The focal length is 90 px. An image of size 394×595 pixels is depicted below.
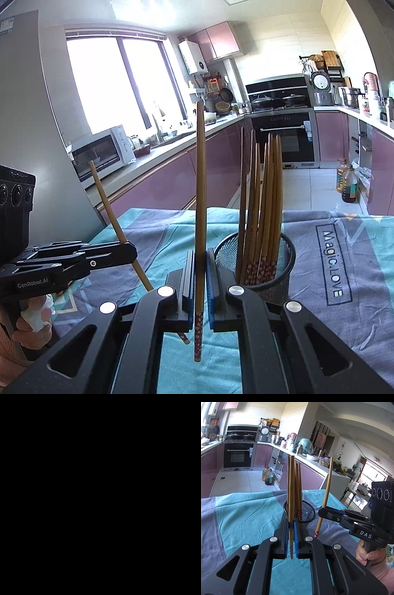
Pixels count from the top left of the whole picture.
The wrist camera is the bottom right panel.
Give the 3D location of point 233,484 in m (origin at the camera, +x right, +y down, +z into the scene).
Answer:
(-1.225, -0.269, 1.421)

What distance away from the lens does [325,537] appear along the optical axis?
0.293 m

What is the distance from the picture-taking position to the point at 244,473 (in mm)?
1884

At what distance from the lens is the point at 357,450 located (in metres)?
4.392

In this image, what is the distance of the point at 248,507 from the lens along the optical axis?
27.8 centimetres

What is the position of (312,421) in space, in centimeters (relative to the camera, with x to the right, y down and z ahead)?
(36.8, -162.1, 141.7)

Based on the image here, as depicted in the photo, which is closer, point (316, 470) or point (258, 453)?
point (316, 470)

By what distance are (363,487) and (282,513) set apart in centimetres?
489.7

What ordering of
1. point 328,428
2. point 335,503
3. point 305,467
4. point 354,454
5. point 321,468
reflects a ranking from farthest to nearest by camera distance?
point 354,454 → point 328,428 → point 305,467 → point 321,468 → point 335,503

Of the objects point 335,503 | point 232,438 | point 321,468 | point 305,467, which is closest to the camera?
point 335,503

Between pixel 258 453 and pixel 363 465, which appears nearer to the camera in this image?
pixel 258 453

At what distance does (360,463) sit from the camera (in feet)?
15.453

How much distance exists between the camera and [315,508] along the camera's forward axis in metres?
0.412

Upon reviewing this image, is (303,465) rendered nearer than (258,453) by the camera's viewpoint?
Yes

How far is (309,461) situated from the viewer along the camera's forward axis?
943 mm

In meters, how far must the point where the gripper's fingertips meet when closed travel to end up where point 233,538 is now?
0.177

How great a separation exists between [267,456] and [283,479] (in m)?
1.090

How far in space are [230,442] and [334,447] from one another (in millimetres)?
4262

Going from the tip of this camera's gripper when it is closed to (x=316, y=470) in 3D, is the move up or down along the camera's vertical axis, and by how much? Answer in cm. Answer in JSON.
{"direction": "up", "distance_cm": 32.0}

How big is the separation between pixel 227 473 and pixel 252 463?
0.719 meters

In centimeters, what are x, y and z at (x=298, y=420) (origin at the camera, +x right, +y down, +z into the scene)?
(6.5, -161.3, 138.5)

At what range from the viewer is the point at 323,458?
1.063 meters

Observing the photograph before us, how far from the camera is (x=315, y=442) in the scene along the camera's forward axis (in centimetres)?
306.9

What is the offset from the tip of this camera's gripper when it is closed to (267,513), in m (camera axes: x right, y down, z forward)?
(-0.090, 0.017, 0.166)

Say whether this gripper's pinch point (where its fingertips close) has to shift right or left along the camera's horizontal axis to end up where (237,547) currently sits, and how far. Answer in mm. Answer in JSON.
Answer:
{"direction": "left", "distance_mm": 137}

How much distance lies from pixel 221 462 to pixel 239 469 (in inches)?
20.98
